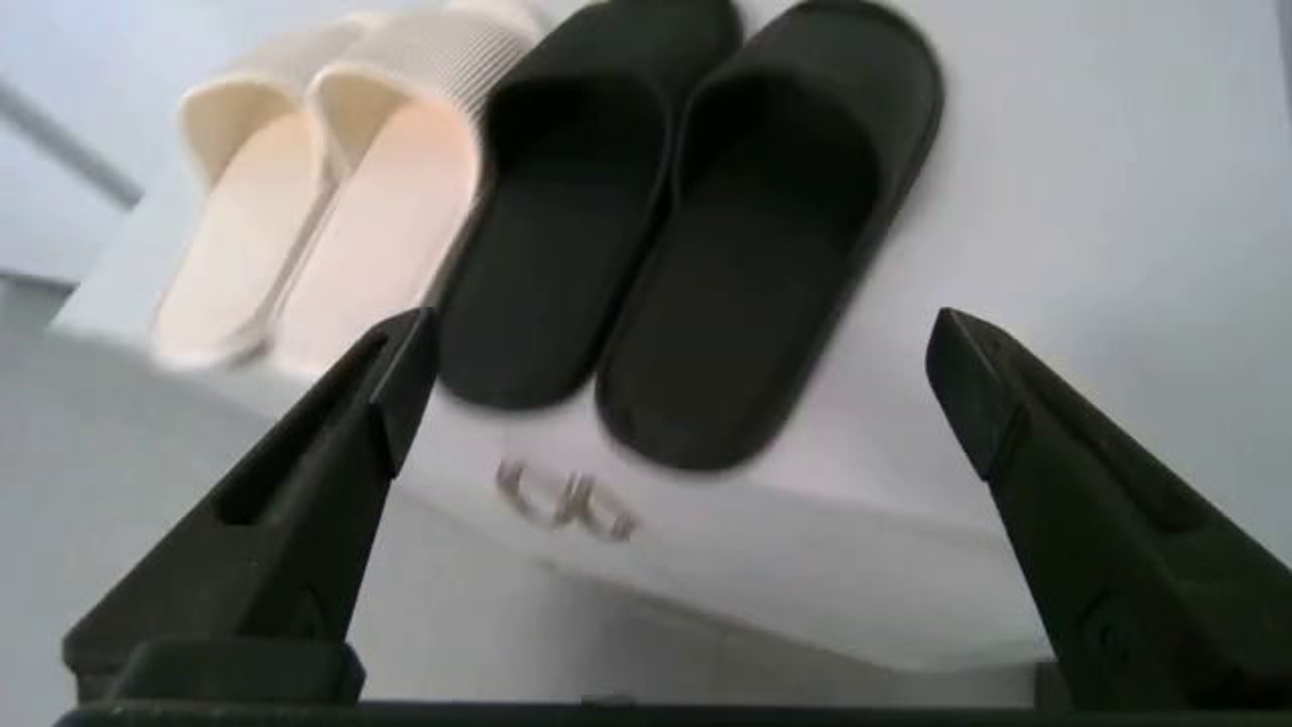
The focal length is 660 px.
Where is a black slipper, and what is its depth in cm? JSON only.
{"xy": [764, 223], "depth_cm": 30.0}
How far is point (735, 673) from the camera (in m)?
0.973
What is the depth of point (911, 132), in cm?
29.8
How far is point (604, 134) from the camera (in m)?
0.335
